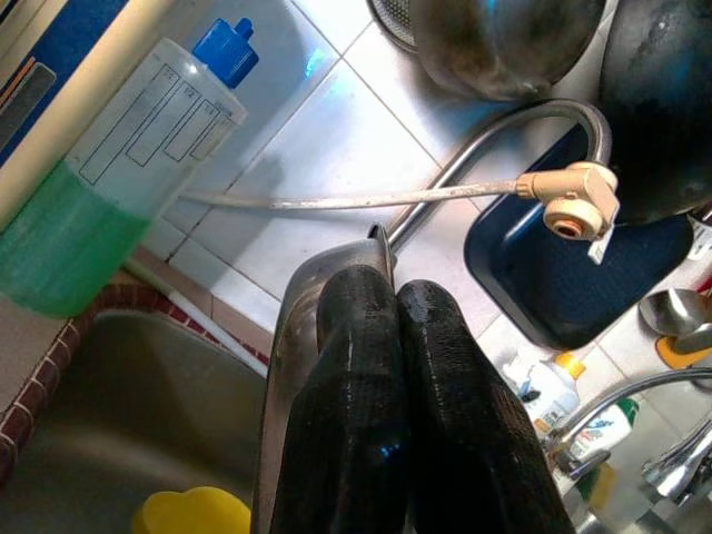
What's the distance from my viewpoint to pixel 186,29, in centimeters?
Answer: about 24.8 centimeters
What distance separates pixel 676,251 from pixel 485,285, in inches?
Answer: about 9.5 inches
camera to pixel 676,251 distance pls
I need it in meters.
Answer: about 0.547 meters
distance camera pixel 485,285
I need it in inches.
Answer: about 21.6 inches
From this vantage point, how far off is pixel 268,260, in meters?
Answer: about 0.474 meters
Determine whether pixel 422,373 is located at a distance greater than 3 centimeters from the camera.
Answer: yep
